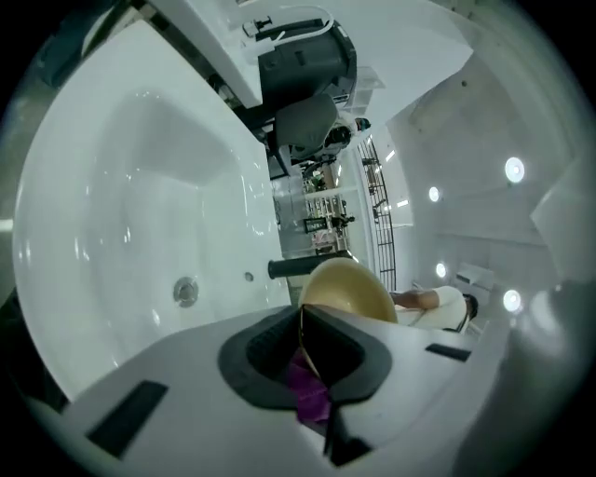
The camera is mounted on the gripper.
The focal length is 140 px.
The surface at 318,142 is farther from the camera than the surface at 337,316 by 0.611 metres.
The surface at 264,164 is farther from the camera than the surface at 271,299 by 0.065 metres.
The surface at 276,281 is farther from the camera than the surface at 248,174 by 0.046 metres.
